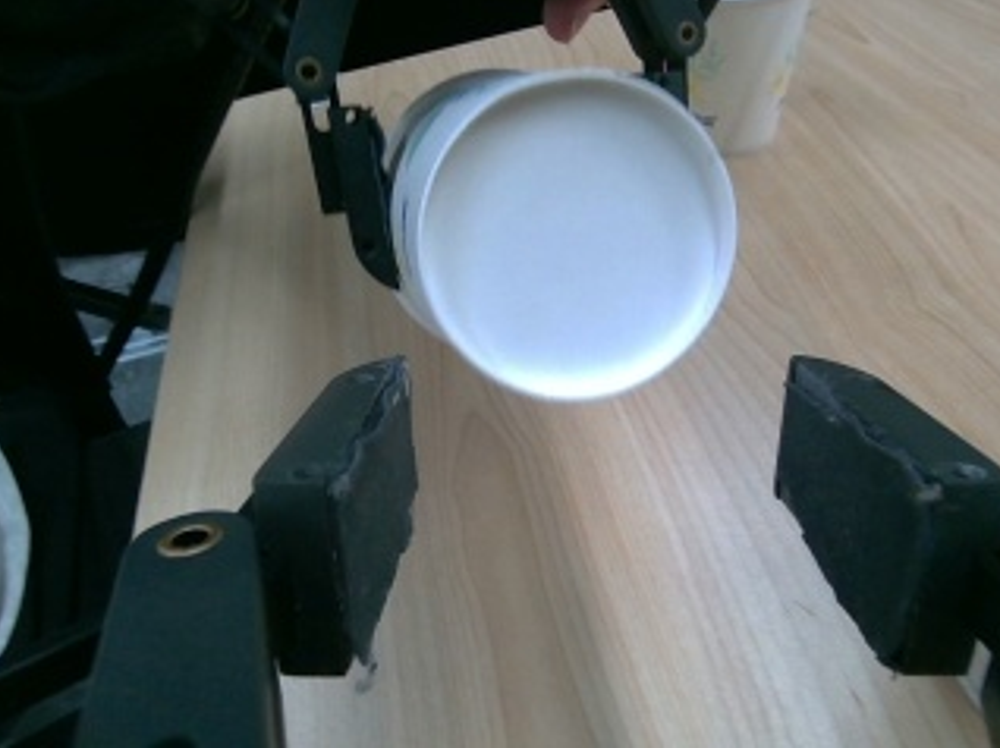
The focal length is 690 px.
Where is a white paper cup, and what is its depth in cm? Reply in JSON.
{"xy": [564, 224], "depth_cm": 11.6}
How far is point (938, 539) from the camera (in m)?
0.070
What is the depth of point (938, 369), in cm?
24.3
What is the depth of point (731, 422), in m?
0.240
